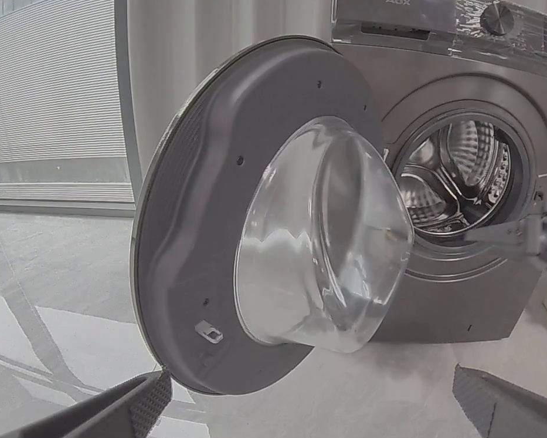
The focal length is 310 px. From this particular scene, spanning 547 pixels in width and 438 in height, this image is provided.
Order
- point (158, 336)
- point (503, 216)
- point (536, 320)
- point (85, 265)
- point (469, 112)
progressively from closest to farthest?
1. point (158, 336)
2. point (469, 112)
3. point (503, 216)
4. point (536, 320)
5. point (85, 265)

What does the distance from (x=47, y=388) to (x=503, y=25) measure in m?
1.262

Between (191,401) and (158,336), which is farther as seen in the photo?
(191,401)

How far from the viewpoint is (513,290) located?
62.3cm

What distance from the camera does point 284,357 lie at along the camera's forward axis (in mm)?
385

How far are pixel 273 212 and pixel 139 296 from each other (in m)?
0.129

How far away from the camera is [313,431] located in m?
0.559

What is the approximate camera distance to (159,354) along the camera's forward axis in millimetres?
247

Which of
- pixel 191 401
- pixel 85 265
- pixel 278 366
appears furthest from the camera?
pixel 85 265

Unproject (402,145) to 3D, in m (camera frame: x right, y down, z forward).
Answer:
(0.241, -0.140, 0.535)

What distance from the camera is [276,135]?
0.262 m

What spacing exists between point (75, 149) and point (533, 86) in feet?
5.867

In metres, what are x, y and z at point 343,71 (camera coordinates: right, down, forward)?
(0.077, -0.169, 0.322)

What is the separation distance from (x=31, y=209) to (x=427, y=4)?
2.067 metres

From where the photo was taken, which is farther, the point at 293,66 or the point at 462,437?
the point at 462,437

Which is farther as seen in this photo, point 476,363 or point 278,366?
point 476,363

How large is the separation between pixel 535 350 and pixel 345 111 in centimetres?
91.2

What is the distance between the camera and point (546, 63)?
396 mm

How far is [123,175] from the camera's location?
1.443 metres

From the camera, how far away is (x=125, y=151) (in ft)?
4.443

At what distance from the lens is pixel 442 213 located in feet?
2.709

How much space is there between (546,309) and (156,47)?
166.4 centimetres

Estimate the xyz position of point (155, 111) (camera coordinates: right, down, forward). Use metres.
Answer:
(-0.440, -0.392, 1.067)
